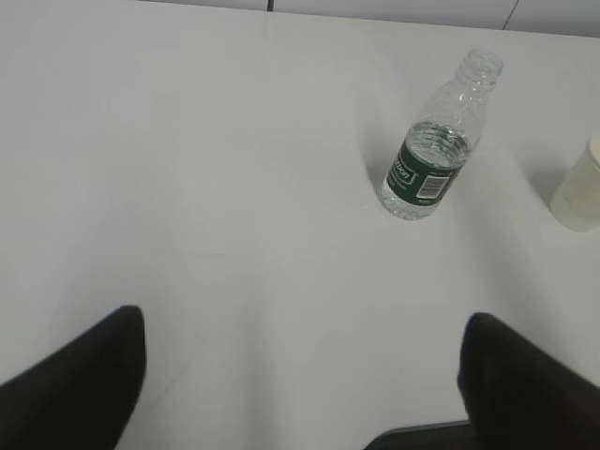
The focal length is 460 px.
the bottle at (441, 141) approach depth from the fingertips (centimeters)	28.6
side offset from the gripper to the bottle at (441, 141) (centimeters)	11.4 to the right
